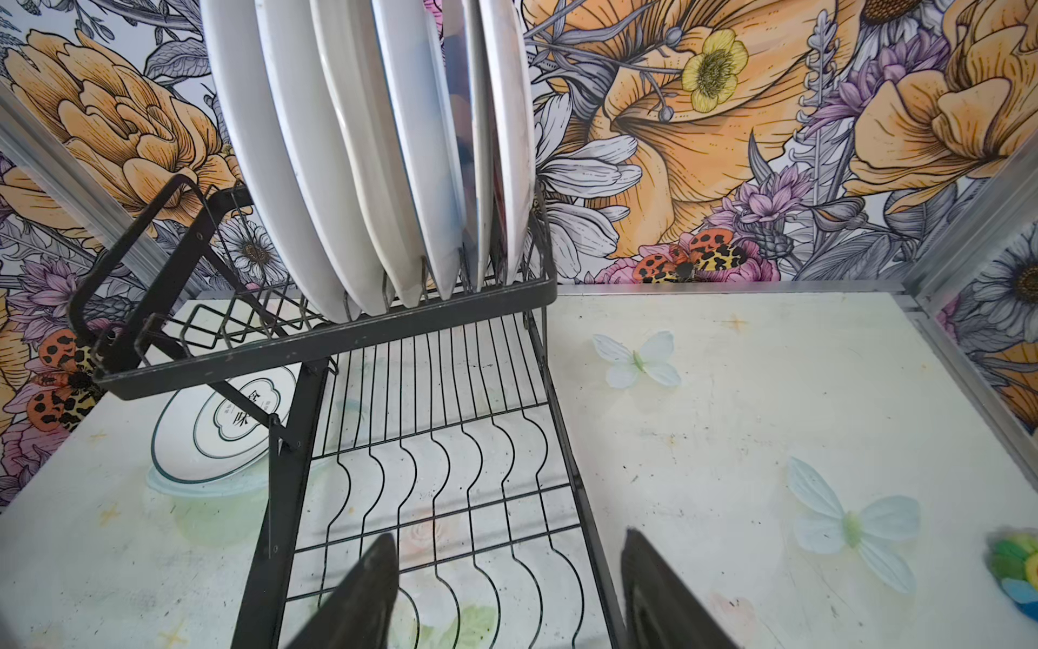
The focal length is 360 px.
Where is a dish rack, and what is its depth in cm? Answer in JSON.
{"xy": [416, 447], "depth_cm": 41.3}
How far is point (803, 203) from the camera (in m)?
0.45
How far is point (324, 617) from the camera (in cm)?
6.7
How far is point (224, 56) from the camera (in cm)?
13.6
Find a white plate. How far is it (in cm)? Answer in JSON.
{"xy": [315, 145], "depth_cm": 14.9}
